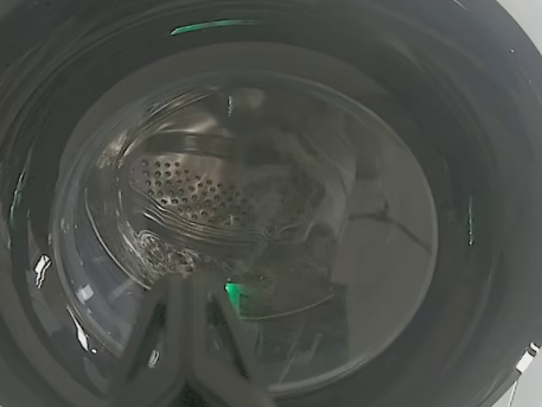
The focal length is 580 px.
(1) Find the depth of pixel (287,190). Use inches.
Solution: 18.4 in
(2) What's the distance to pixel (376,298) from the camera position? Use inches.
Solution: 19.1 in
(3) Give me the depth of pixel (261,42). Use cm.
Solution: 36.5 cm
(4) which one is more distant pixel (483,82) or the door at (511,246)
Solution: the door at (511,246)
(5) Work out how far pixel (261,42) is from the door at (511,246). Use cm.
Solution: 21.8 cm
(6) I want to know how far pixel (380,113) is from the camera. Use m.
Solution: 0.403 m
